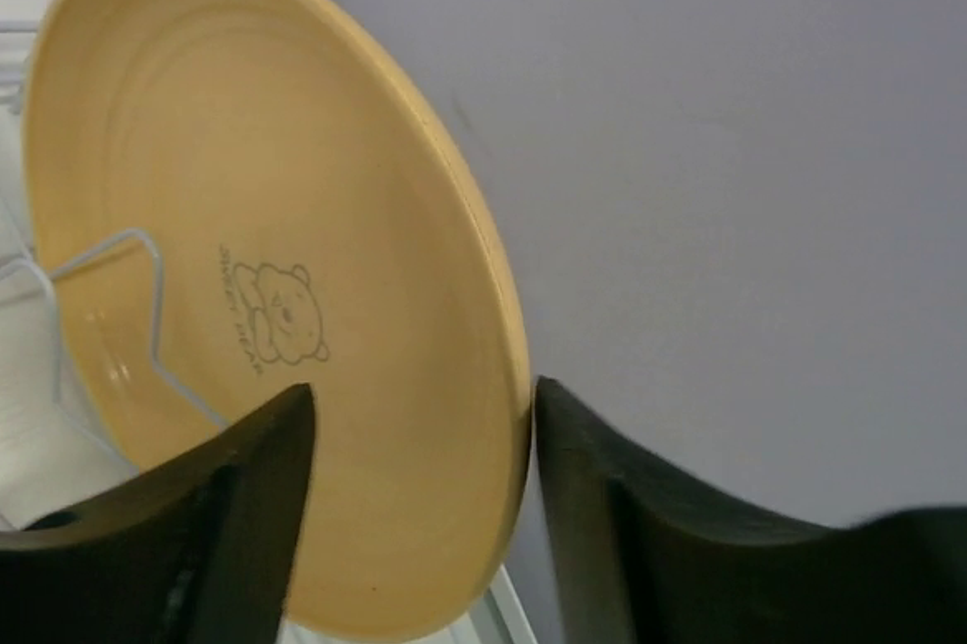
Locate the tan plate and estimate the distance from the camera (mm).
(x=295, y=158), 167 mm

